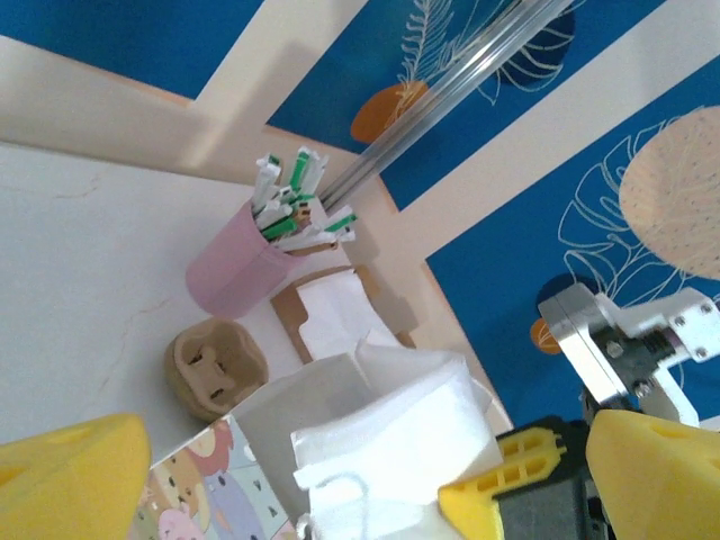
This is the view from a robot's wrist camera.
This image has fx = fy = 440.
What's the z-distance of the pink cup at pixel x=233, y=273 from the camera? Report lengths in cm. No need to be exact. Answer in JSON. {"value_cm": 54}
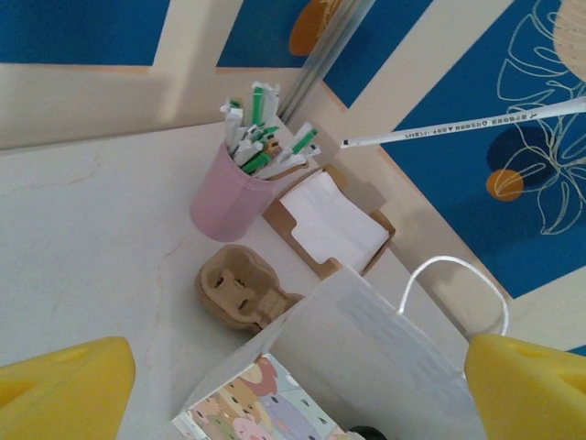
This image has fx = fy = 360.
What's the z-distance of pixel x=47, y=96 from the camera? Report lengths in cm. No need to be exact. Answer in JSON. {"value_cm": 48}
